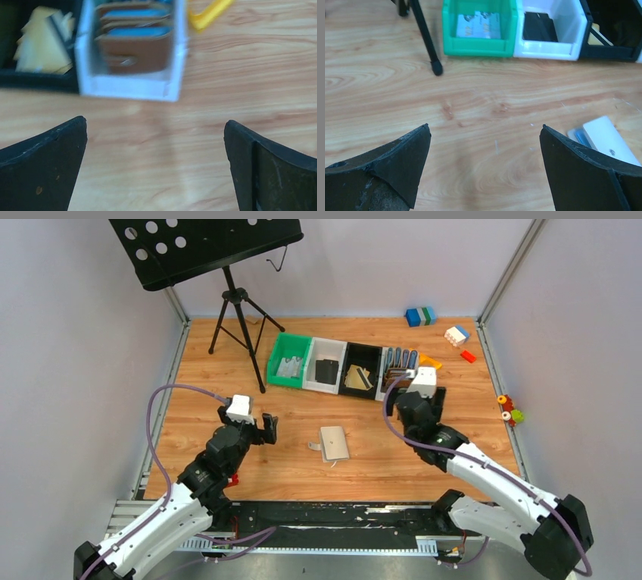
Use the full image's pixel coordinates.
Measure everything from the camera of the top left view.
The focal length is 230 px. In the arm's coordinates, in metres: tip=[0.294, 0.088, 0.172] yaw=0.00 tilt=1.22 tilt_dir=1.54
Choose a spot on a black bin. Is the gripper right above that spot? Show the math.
Black bin: pixel (30, 81)
Where the gripper would land: (151, 149)
Error right in the picture ≈ -0.148 m
Error up in the picture ≈ 0.074 m
Picture right, in the arm's axes = (cos(yaw), sin(yaw)) = (cos(0.00), sin(0.00)) = (1.000, 0.000)
Picture up, in the arm's axes = (-sin(yaw), cos(yaw)) = (0.000, 1.000)
Move = error right × picture right + error up × picture up = -0.148 × (1.000, 0.000) + 0.074 × (0.000, 1.000) = (-0.148, 0.074) m
Goal = tip + move = (0.294, 0.088) + (-0.148, 0.074) = (0.146, 0.162) m
Distance to move = √((-0.148)² + 0.074²) = 0.165 m
Lined up (within 0.02 m)? 0.165 ≥ 0.02, so no
